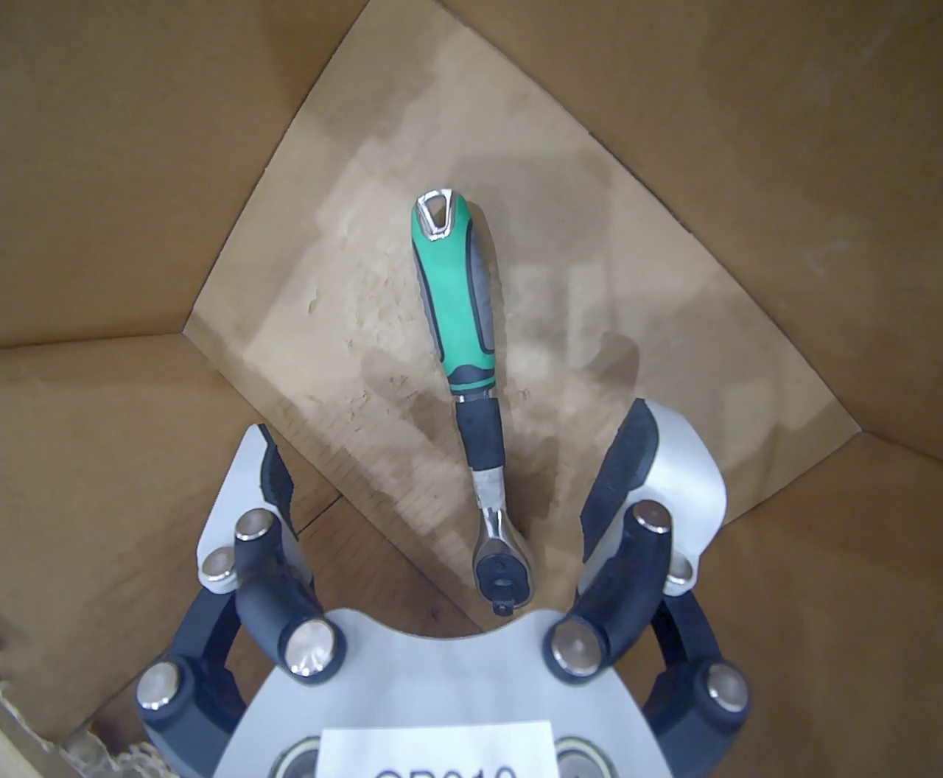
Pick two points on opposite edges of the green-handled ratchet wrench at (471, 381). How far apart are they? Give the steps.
Actual size ≈ 19.0 cm
Edges: (435, 189), (515, 607)
Apparent size = sqrt((515 - 435)^2 + (607 - 189)^2) = 426 px
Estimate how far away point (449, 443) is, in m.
0.192
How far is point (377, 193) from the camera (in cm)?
16.7
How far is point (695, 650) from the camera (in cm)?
7.0
